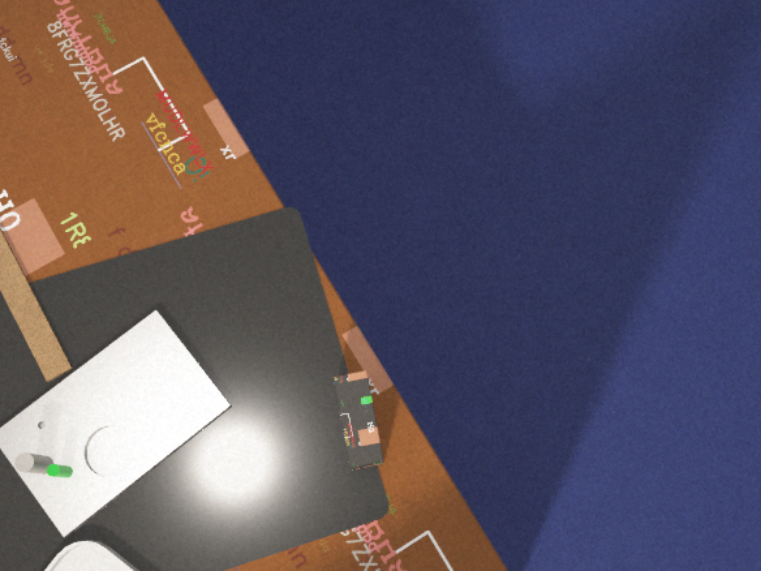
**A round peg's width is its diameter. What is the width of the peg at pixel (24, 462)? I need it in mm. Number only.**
19

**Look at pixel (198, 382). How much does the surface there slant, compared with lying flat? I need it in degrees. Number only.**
0

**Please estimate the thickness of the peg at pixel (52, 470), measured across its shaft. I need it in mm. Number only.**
12

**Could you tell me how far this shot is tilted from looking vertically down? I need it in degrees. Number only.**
13

